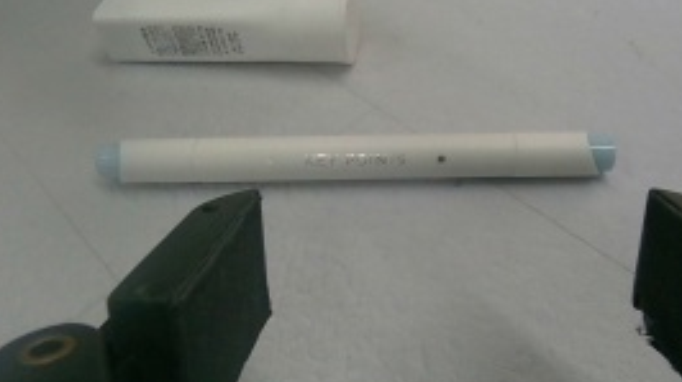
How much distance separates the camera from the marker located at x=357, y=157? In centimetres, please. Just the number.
15.7
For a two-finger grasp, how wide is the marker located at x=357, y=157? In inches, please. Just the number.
0.5
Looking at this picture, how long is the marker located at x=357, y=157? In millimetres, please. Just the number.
144
